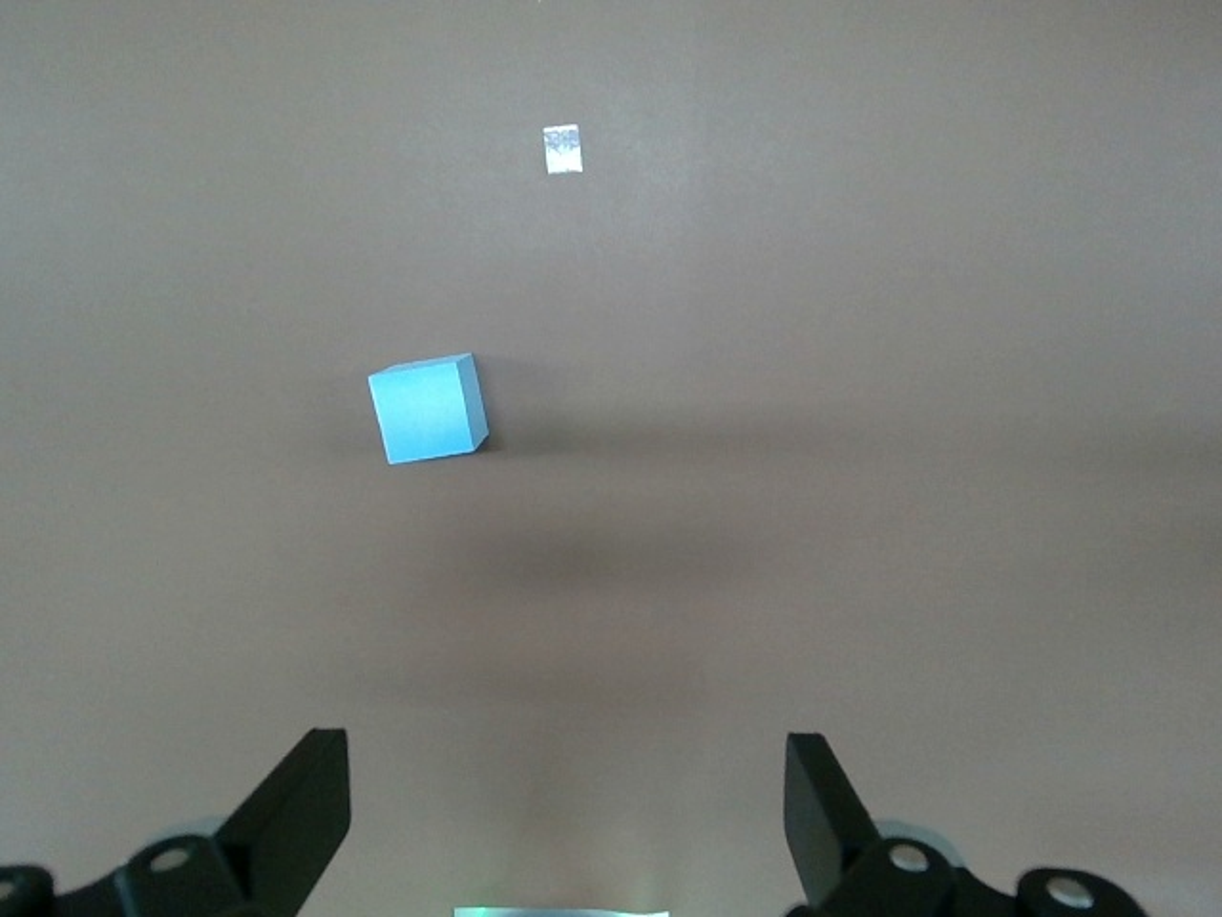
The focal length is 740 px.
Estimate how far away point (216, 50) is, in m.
0.490
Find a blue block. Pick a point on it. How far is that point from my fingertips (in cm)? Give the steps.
Where the fingertips would meet: at (570, 746), depth: about 16.4 cm
Blue block: at (426, 402), depth: about 48.8 cm
Ahead = object depth - fingertip depth = 48.8 - 16.4 = 32.4 cm
Right of the fingertips: about -11.5 cm
Down from the fingertips: about -10.5 cm
Distance = sqrt(ahead^2 + right^2 + down^2) = sqrt(32.4^2 + (-11.5)^2 + (-10.5)^2) = 35.9 cm
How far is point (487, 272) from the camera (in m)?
0.527
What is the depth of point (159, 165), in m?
0.508
